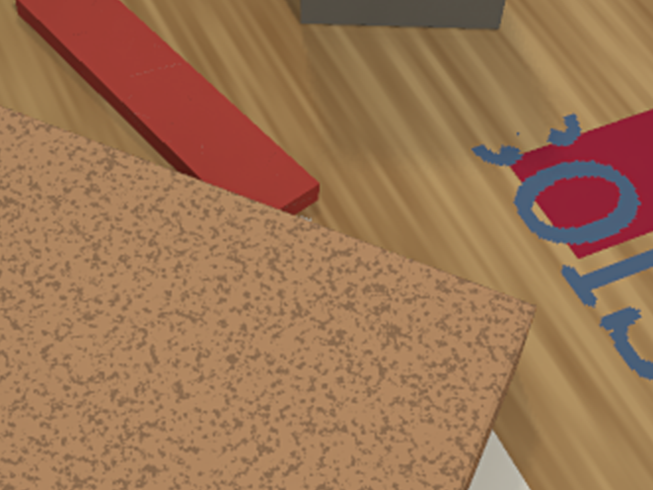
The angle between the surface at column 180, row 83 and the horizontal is 0°.
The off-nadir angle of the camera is 37°.
